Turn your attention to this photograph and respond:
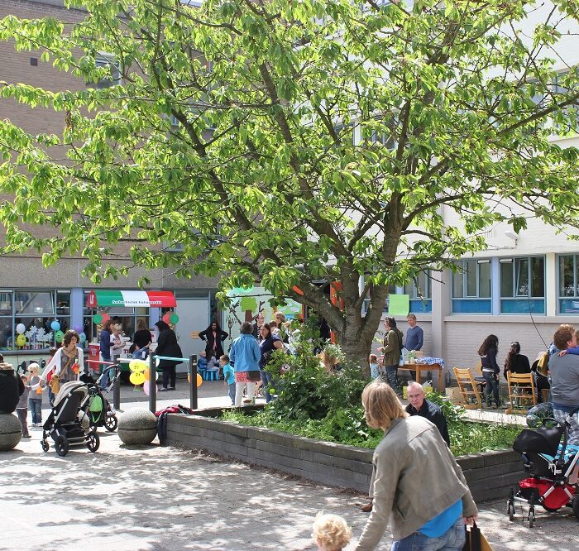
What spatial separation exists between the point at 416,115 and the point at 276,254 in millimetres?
2592

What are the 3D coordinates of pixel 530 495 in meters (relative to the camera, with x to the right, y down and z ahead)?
(2.38, 2.17, 8.52)

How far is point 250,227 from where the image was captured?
39.8 ft

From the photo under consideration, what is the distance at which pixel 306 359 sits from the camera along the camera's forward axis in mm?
12742

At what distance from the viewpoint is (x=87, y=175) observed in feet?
39.1

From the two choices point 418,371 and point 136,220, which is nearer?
point 136,220

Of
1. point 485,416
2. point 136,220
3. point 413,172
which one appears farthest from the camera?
point 485,416

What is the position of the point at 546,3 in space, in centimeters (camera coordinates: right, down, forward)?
(582, -615, 1953)

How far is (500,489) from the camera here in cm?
969

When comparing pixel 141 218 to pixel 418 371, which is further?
pixel 418 371

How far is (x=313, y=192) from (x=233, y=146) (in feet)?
4.59

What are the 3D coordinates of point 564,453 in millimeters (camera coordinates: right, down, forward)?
(2760, 1789, 8656)

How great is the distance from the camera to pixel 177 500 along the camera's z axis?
9641mm

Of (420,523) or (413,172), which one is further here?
(413,172)

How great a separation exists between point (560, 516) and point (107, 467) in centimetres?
605

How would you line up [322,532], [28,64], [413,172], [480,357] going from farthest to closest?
1. [28,64]
2. [480,357]
3. [413,172]
4. [322,532]

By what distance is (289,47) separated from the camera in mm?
10867

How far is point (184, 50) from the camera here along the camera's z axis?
1263 centimetres

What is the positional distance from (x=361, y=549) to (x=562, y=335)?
5.90 m

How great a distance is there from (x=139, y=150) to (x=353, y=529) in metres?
7.19

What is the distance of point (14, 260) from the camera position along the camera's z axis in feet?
88.6

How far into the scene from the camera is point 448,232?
1409 cm

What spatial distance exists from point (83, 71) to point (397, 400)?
27.2 feet
